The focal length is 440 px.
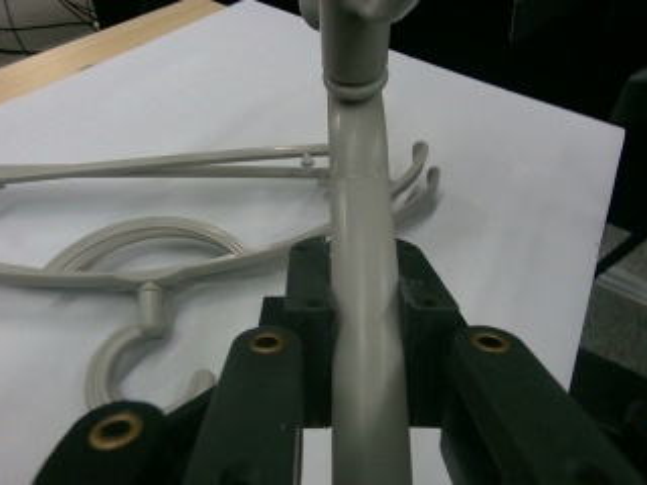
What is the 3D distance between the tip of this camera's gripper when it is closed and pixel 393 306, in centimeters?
2.6

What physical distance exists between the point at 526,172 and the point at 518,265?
0.118 m

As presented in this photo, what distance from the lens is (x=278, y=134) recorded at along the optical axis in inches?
15.81

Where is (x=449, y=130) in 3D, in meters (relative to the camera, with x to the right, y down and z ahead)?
(0.125, -0.112, 0.437)

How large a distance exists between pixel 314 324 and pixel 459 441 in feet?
0.101

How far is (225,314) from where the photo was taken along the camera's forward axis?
0.887 feet

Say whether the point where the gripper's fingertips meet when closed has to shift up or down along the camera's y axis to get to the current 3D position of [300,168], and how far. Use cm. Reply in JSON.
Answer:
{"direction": "up", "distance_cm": 6.4}

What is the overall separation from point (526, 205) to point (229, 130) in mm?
269

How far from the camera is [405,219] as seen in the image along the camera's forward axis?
0.342m

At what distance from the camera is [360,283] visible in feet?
0.294

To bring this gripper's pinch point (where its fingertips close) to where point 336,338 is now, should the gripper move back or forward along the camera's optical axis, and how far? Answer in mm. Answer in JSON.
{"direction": "back", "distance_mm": 28}

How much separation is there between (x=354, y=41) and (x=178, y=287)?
0.213m

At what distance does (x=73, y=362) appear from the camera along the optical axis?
237 millimetres

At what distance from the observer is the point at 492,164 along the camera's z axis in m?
0.407

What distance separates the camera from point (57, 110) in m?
0.385

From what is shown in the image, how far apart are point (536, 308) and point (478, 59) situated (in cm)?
77.8

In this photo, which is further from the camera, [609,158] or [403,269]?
[609,158]

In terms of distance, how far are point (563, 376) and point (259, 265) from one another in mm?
201

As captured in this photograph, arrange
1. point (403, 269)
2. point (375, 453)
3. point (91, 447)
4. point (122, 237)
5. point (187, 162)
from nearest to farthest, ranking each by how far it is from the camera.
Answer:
point (91, 447), point (375, 453), point (403, 269), point (122, 237), point (187, 162)

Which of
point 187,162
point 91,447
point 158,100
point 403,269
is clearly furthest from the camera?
point 158,100

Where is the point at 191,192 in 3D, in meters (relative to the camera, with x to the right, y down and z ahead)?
(-0.103, -0.039, 0.337)

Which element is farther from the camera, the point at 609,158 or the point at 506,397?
the point at 609,158

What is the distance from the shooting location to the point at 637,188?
91.9cm

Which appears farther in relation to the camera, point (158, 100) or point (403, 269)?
point (158, 100)

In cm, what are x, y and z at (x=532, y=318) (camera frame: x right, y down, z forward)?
(14.2, 5.1, 29.9)

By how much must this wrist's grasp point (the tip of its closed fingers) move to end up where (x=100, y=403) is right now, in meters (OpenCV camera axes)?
(-0.121, 0.075, 0.104)

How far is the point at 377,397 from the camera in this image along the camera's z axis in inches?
3.08
